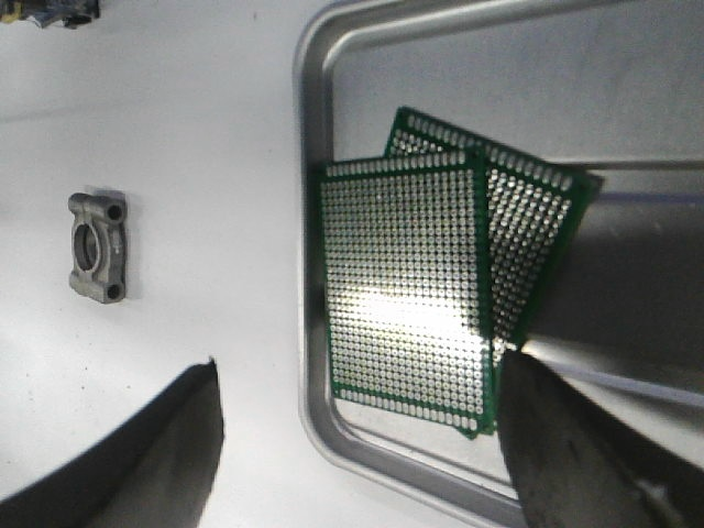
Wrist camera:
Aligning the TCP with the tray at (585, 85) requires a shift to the right.
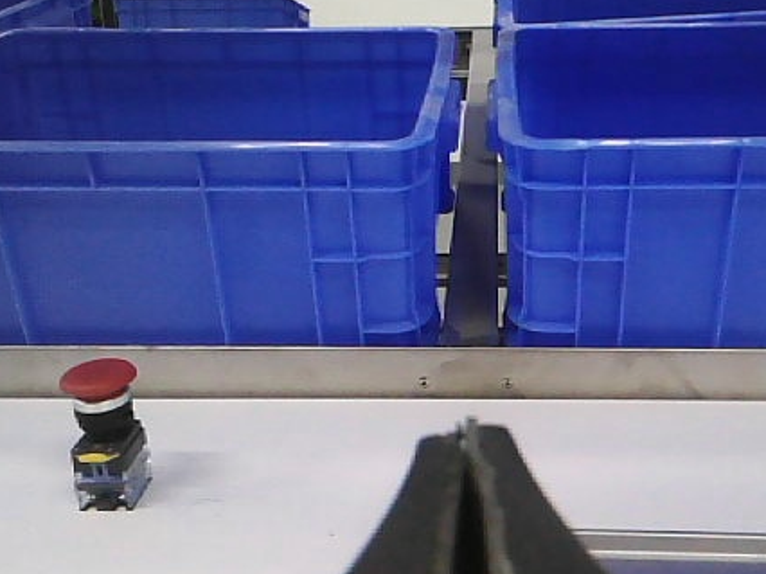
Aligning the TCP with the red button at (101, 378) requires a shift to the left.
